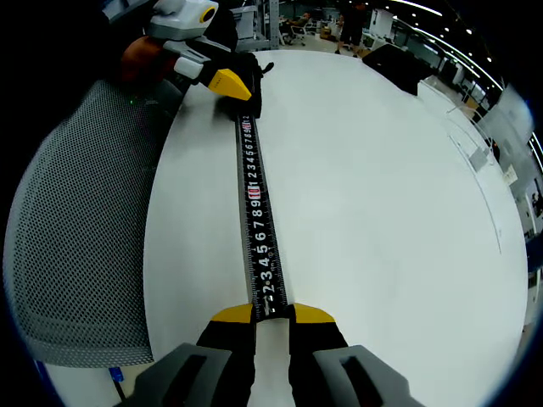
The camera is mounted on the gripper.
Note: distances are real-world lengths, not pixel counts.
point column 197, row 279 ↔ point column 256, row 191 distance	92 millimetres
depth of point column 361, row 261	140 millimetres
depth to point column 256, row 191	154 millimetres
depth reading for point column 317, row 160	182 millimetres
